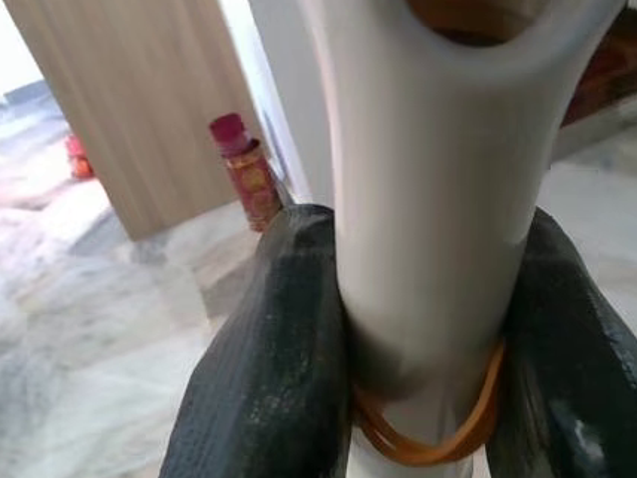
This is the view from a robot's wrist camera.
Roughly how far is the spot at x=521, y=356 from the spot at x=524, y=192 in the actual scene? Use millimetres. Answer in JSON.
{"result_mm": 17}
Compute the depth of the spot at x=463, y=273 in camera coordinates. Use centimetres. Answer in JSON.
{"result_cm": 6.1}
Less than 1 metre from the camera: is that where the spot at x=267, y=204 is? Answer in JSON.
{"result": false}
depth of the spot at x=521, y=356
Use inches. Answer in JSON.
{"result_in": 2.5}
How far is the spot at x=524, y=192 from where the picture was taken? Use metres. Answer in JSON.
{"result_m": 0.059}
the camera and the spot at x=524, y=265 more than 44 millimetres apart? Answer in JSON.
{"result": true}
